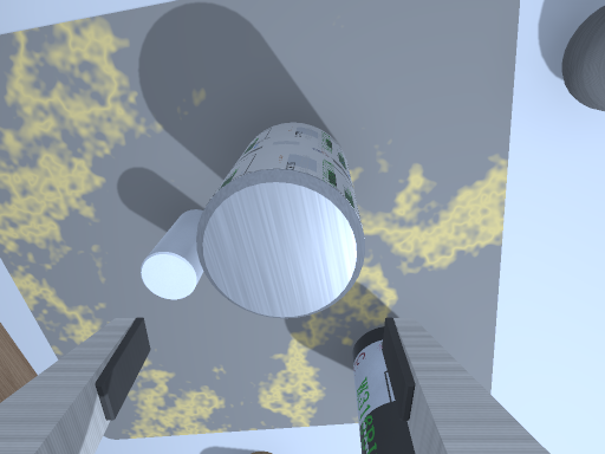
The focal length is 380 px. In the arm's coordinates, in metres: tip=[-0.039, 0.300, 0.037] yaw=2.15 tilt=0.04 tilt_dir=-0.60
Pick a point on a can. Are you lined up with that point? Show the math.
Can: pixel (284, 226)
Going straight down, the gripper lands at: (285, 228)
Offset right in the picture ≈ -0.001 m
Offset up in the picture ≈ 0.001 m
Picture right, in the arm's axes = (cos(yaw), sin(yaw)) = (cos(2.15), sin(2.15)) = (-0.547, 0.837)
Picture up, in the arm's axes = (-sin(yaw), cos(yaw)) = (-0.837, -0.547)
Move = offset right × picture right + offset up × picture up = -0.001 × (-0.547, 0.837) + 0.001 × (-0.837, -0.547) = (0.000, -0.001) m
Goal = tip + move = (-0.039, 0.300) + (0.000, -0.001) = (-0.039, 0.299) m
Distance to move = √(0.000² + (-0.001)²) = 0.001 m
Lined up (within 0.02 m)? 0.001 < 0.02, so yes
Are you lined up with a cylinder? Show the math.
Cylinder: pixel (175, 260)
Going straight down, the gripper lands at: (285, 228)
Offset right in the picture ≈ -0.068 m
Offset up in the picture ≈ -0.044 m
Picture right, in the arm's axes = (cos(yaw), sin(yaw)) = (cos(2.15), sin(2.15)) = (-0.547, 0.837)
Picture up, in the arm's axes = (-sin(yaw), cos(yaw)) = (-0.837, -0.547)
Move = offset right × picture right + offset up × picture up = -0.068 × (-0.547, 0.837) + (-0.044) × (-0.837, -0.547) = (0.074, -0.033) m
Goal = tip + move = (-0.039, 0.300) + (0.074, -0.033) = (0.035, 0.267) m
Distance to move = √(0.074² + (-0.033)²) = 0.081 m
Lined up (within 0.02 m)? 0.081 ≥ 0.02, so no
